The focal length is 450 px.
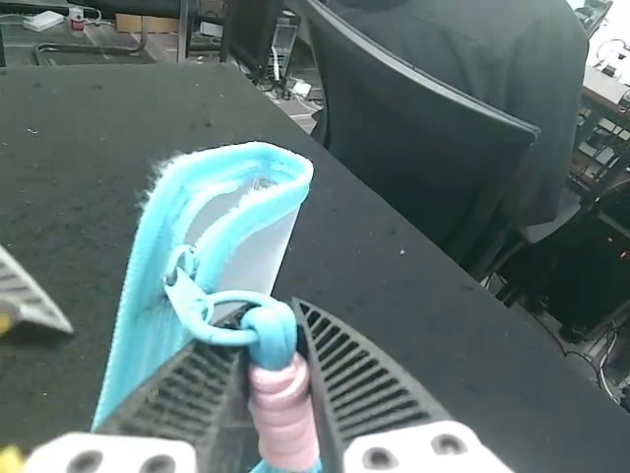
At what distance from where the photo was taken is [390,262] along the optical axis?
47.4cm

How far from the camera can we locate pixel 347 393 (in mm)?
96

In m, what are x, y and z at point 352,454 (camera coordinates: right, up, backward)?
(0.008, -0.039, -0.078)

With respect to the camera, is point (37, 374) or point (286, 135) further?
point (286, 135)

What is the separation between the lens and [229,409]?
0.096m

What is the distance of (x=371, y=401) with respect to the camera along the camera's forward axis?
9.4 cm

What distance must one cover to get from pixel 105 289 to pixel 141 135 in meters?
0.215

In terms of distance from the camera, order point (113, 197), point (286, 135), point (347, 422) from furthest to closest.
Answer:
point (286, 135) > point (113, 197) > point (347, 422)

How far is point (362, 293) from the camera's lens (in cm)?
43.1

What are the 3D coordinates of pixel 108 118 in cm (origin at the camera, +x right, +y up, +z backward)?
(-22.4, 12.8, -50.2)

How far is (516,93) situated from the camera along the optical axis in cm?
58.7

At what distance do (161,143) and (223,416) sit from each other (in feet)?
1.495

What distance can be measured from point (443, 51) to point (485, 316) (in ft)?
1.195

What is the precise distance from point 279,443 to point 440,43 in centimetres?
61.2

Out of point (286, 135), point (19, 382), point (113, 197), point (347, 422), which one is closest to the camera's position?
point (347, 422)

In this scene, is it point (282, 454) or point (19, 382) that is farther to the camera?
point (19, 382)

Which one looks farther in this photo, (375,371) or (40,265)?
(40,265)

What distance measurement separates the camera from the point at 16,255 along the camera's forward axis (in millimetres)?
349

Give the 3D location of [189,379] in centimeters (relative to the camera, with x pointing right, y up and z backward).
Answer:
(-2.6, -3.2, -9.8)

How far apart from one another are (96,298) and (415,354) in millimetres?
271

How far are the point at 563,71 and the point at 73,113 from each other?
1.979 feet

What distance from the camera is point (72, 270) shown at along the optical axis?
354mm

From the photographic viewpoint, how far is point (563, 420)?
398 mm
